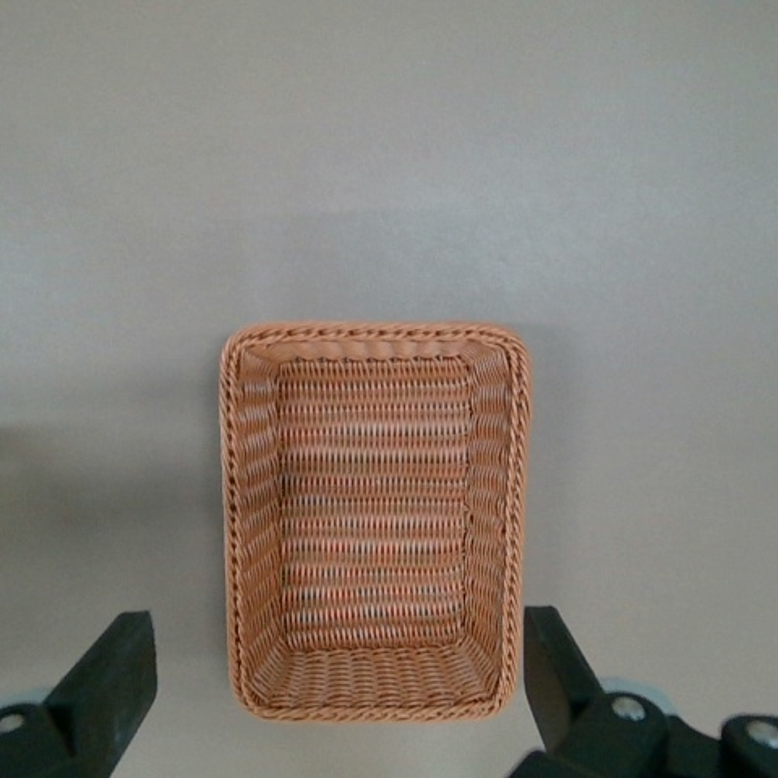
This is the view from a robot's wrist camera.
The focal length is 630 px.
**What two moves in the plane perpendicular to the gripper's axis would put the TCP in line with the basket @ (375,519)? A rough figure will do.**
Right 1 centimetre and down 10 centimetres.

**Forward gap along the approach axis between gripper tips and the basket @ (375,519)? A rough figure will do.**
40 centimetres.

